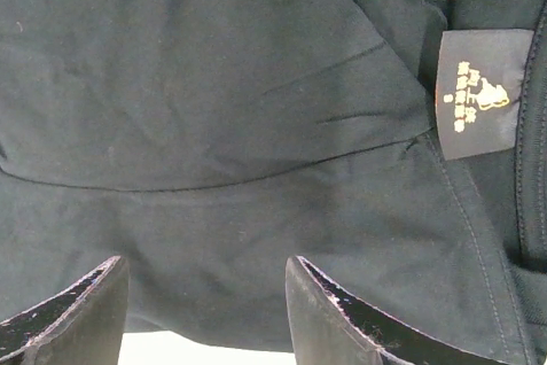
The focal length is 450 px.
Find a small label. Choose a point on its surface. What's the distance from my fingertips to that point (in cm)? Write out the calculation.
Where the fingertips would meet: at (206, 265), depth ≈ 14.9 cm
Small label: at (482, 68), depth ≈ 16.5 cm
Forward = object depth - fingertip depth = 16.5 - 14.9 = 1.6 cm
Right of the fingertips ≈ 10.2 cm
Down from the fingertips ≈ -7.1 cm
Total distance = √(forward² + right² + down²) = √(1.6² + 10.2² + (-7.1)²) = 12.5 cm
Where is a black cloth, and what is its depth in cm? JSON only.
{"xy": [193, 102], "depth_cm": 20.1}
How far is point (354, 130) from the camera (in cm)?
18.6
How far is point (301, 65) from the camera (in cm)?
18.3
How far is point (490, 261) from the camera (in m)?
0.19
